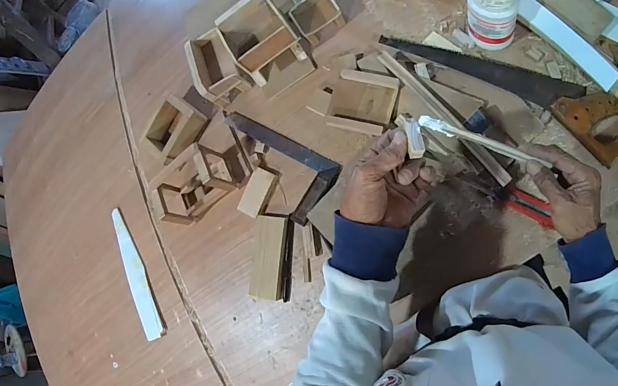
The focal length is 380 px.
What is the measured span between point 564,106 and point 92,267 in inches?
42.09

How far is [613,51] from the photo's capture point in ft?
1.495

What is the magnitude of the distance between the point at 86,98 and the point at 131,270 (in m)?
0.569

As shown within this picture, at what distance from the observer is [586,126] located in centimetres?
45.3

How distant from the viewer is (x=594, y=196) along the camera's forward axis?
0.312 meters

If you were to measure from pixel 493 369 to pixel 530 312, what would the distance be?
0.611ft

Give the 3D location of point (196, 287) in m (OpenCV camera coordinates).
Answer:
(-0.224, 0.178, 0.699)

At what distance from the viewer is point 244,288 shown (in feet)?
2.151

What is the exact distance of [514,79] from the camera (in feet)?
1.684

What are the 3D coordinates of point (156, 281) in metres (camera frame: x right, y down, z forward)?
(-0.330, 0.177, 0.742)

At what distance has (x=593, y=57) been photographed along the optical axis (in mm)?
444

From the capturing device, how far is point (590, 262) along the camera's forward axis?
1.022ft

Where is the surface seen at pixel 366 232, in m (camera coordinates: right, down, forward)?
(0.056, 0.038, 0.361)

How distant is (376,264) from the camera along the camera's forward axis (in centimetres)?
36.1

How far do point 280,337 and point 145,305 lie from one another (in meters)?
0.332

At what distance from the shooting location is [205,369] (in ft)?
2.191
